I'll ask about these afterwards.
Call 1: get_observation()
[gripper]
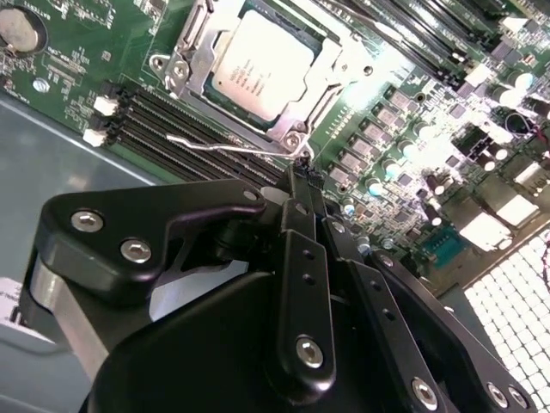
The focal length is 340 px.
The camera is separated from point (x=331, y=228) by 0.12 metres.
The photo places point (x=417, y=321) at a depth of 0.10 metres.
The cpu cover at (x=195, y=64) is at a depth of 0.17 metres.
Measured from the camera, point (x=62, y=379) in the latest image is 0.11 metres away.
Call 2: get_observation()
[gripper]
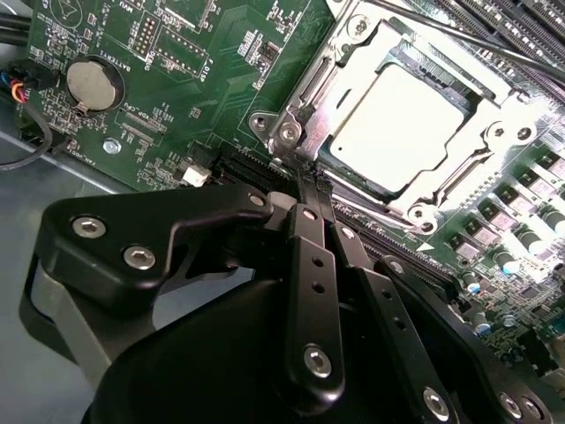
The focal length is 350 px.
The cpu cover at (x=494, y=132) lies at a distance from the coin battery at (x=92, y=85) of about 0.16 metres.
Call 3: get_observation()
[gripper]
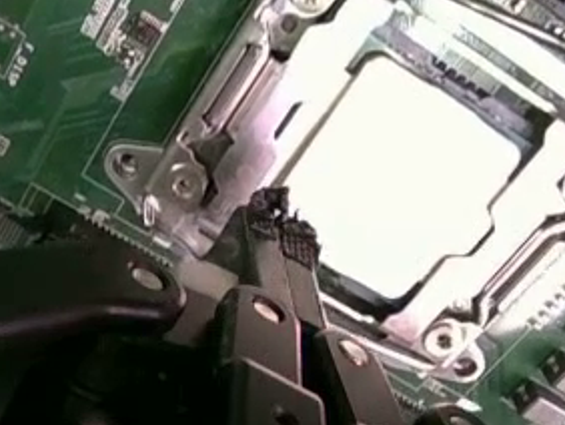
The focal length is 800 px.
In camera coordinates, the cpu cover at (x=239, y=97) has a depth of 0.16 metres.
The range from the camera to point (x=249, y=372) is 0.10 metres.
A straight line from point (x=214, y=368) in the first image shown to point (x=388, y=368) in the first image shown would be 0.03 metres long.
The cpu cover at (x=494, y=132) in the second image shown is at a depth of 0.14 metres.
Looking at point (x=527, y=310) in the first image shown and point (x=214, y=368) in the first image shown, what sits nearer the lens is point (x=214, y=368) in the first image shown.
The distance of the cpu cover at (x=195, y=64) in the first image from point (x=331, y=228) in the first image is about 0.11 metres.
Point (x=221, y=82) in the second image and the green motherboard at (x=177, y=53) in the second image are 0.02 metres apart.
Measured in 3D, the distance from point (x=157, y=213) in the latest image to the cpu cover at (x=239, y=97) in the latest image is 0.03 metres.
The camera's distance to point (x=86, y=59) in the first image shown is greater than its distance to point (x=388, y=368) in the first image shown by 0.11 metres.
